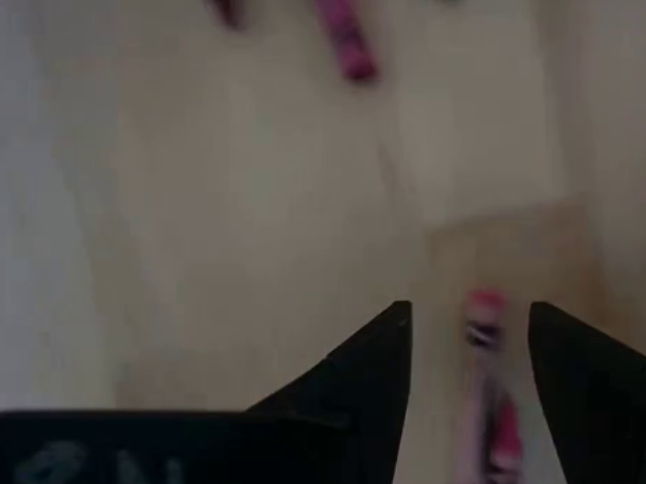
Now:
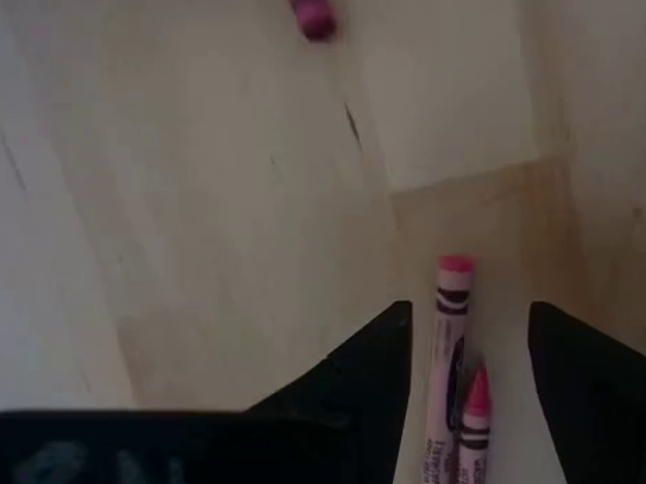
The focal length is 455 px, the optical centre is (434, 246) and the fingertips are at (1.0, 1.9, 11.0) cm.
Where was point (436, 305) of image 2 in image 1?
[466, 337]
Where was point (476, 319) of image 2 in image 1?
[505, 355]
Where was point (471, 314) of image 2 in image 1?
[503, 349]
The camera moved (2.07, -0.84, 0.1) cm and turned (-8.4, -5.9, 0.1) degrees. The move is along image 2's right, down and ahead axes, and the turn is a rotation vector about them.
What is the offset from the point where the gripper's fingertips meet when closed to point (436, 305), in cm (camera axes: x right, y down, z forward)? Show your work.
In image 1: (466, 337)
Lens distortion: small
With the camera's turn undone = (466, 337) rotated by (8.4, 5.9, -0.1) degrees = (513, 270)
Parallax in x = 513 − 436 = 77 px
Pixels from centre = 513 − 434 = 79 px
Depth = (focal length × move right − pixels from centre × move ahead) ÷ parallax = (455 × 2.07 − 79 × 0.1) ÷ 77 = (941.85 − 7.9) ÷ 77 = 933.95 ÷ 77 = 12.1 cm
Right of the camera = (x − centre x) × depth ÷ focal length = (436 − 434) × 12.1 ÷ 455 = 0.1 cm
Down from the camera = (y − centre y) × depth ÷ focal length = (305 − 246) × 12.1 ÷ 455 = 1.6 cm
From the fingertips = (right, down, depth) − fingertips = (0.1, 1.6, 12.1) − (1.0, 1.9, 11.0) = (-0.9, -0.3, 1.1) cm
If I closed now, would that point be between the fingertips? maybe
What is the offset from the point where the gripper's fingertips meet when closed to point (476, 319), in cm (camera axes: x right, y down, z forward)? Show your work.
In image 1: (505, 355)
Lens distortion: small
With the camera's turn undone = (505, 355) rotated by (8.4, 5.9, -0.1) degrees = (552, 288)
Parallax in x = 552 − 476 = 76 px
Pixels from centre = 552 − 434 = 118 px
Depth = (focal length × move right − pixels from centre × move ahead) ÷ parallax = (455 × 2.07 − 118 × 0.1) ÷ 76 = (941.85 − 11.8) ÷ 76 = 930.05 ÷ 76 = 12.2 cm
Right of the camera = (x − centre x) × depth ÷ focal length = (476 − 434) × 12.2 ÷ 455 = 1.1 cm
Down from the camera = (y − centre y) × depth ÷ focal length = (319 − 246) × 12.2 ÷ 455 = 2.0 cm
From the fingertips = (right, down, depth) − fingertips = (1.1, 2.0, 12.2) − (1.0, 1.9, 11.0) = (0.1, 0.1, 1.2) cm
If I closed now, would that point be between the fingertips? maybe
